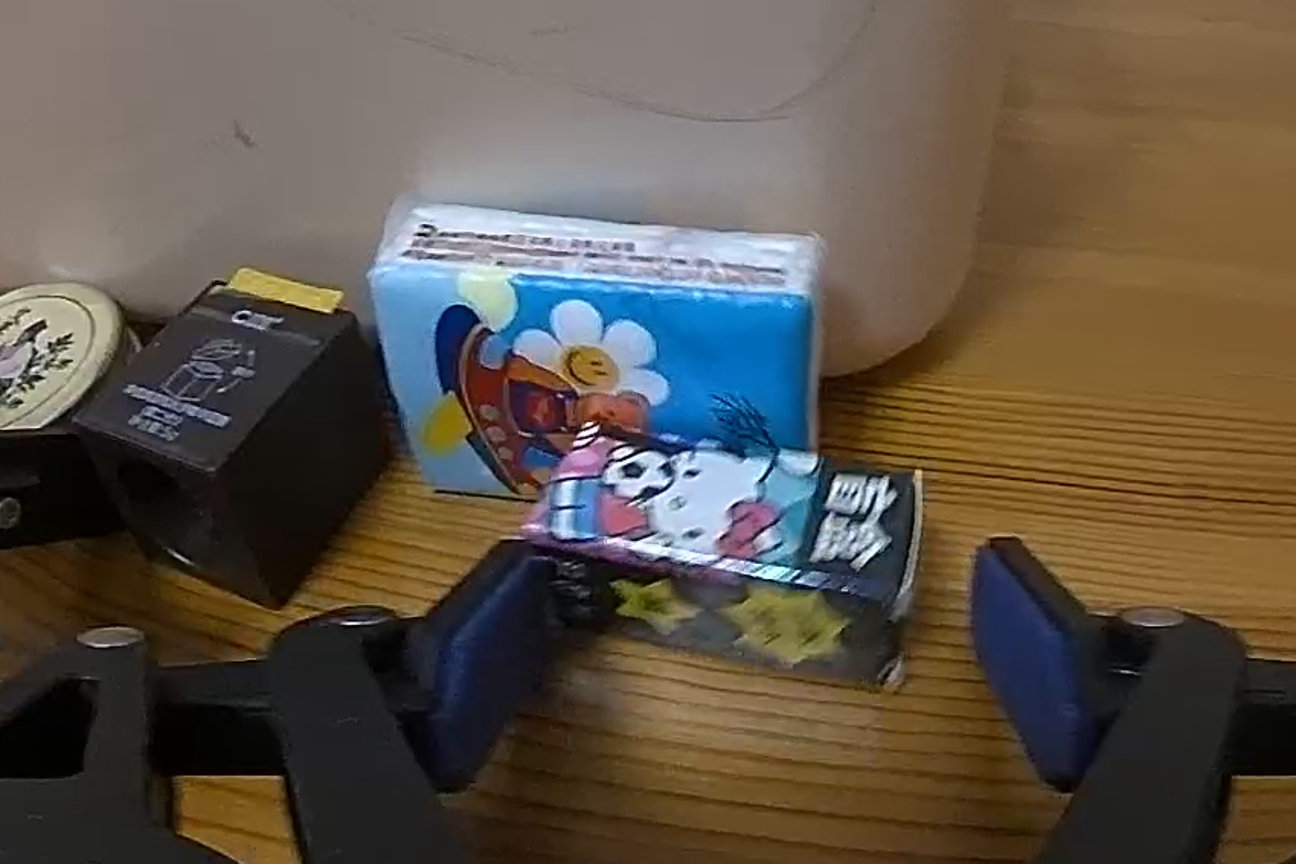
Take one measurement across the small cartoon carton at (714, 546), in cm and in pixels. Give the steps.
Real size ≈ 4.8 cm
Edge pixels: (529, 515), (914, 581)
Size in pixels = sqrt((914 - 529)^2 + (581 - 515)^2) = 391 px
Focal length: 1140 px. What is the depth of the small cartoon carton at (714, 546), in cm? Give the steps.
Depth = focal length * real size / size in pixels = 1140 * 4.8 / 391 = 14.0 cm
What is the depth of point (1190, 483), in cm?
18.7
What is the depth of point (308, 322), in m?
0.171
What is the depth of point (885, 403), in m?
0.204
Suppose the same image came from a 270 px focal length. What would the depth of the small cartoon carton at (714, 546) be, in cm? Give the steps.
Depth = focal length * real size / size in pixels = 270 * 4.8 / 391 = 3.3 cm
